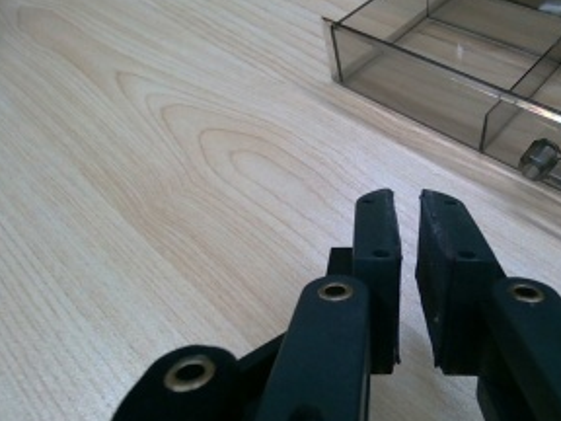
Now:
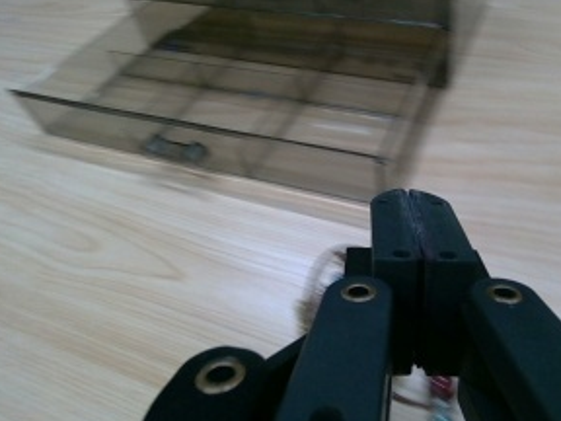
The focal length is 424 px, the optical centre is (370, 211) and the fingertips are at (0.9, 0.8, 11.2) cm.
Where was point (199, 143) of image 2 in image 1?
out of view
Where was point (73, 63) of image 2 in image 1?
out of view
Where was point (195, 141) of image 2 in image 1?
out of view
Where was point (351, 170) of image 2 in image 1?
out of view
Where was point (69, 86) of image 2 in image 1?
[374, 26]
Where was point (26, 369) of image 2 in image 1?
out of view
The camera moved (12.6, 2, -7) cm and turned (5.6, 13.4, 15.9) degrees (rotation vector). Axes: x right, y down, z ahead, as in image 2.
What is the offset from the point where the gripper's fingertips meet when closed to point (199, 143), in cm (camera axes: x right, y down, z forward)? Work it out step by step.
In image 1: out of view, so can't triangulate
Depth by eye ≈ 20.6 cm
Right of the camera = (x - centre x) · depth / focal length = (199 - 370) · 20.6 / 424 = -8.3 cm
Down from the camera = (y - centre y) · depth / focal length = (143 - 211) · 20.6 / 424 = -3.3 cm
Offset = (right, down, depth) - fingertips = (-8.3, -3.3, 20.6) - (0.9, 0.8, 11.2) = (-9.2, -4.1, 9.4) cm
Would the fingertips close on that exact spot? no
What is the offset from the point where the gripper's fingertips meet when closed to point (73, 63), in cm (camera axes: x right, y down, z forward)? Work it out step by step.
In image 1: out of view, so can't triangulate
Depth by eye ≈ 26.5 cm
Right of the camera ≈ -18.8 cm
Down from the camera ≈ -9.4 cm
Offset = (right, down, depth) - fingertips = (-18.8, -9.4, 26.5) - (0.9, 0.8, 11.2) = (-19.7, -10.2, 15.3) cm
Would the fingertips close on that exact spot? no
